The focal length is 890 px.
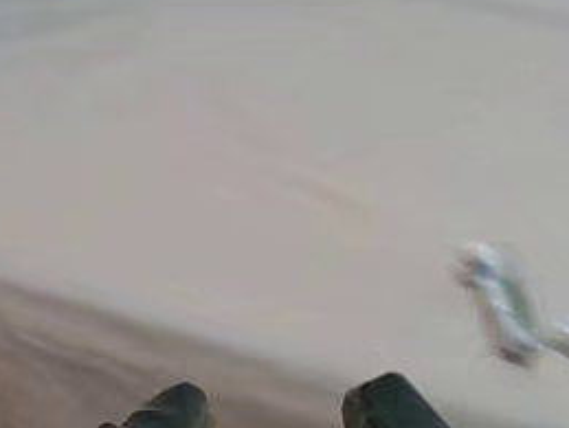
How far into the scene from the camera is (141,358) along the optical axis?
63.6 centimetres

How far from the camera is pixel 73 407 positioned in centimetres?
66.3

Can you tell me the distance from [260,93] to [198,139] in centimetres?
11.7

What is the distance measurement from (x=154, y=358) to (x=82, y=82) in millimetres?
356

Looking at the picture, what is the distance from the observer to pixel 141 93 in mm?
879

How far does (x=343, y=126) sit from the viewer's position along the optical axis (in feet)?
2.987

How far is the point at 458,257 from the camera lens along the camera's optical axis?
762mm

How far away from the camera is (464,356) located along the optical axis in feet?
2.171

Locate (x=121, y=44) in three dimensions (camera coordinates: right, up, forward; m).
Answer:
(-0.174, 0.178, 0.958)

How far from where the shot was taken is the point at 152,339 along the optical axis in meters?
0.633

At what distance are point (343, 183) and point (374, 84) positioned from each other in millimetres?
204

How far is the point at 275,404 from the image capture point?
630 millimetres

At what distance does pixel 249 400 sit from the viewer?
0.632m

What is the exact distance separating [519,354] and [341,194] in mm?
222

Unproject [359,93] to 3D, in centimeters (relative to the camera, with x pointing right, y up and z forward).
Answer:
(7.5, 12.5, 97.3)

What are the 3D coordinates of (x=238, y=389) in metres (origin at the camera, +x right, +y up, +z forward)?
(-0.034, -0.126, 0.632)

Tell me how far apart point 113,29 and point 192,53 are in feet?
0.319
